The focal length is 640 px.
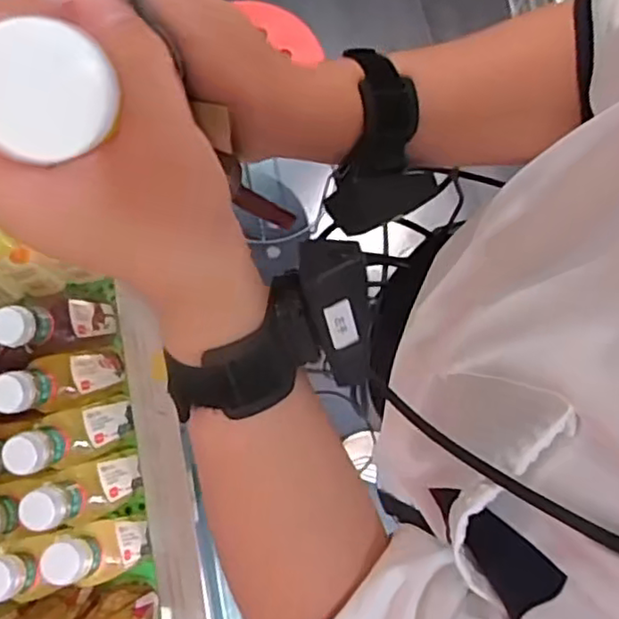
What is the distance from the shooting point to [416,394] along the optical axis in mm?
429

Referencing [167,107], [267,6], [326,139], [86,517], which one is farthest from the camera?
[267,6]

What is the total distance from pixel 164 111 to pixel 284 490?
0.215 m

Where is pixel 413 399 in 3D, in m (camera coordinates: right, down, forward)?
(0.070, 0.061, 0.431)

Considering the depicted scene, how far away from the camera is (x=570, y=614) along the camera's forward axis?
0.227 m

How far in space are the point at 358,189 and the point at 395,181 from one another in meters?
0.025

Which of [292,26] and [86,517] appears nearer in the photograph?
[86,517]

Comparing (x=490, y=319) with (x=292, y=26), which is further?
(x=292, y=26)

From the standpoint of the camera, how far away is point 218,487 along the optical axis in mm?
345

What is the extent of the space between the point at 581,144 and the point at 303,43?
1049 mm

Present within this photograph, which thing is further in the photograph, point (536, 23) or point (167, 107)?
point (536, 23)

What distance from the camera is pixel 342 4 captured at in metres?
1.878

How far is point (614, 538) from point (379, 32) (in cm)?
190.1

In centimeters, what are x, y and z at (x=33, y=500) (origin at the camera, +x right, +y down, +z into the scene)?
(-27.1, 18.8, 62.9)

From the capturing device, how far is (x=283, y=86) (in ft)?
1.133

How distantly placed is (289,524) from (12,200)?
216 millimetres

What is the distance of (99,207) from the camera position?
21.2cm

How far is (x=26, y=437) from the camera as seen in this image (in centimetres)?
64.7

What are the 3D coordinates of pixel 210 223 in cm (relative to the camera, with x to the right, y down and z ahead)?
(-3.6, -3.1, 23.2)

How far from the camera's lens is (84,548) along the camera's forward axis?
63.2cm

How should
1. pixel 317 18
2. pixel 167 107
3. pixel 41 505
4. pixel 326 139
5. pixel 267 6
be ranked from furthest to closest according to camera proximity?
pixel 317 18 → pixel 267 6 → pixel 41 505 → pixel 326 139 → pixel 167 107

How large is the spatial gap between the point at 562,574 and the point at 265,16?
121.8 cm

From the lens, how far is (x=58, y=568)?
0.606 m
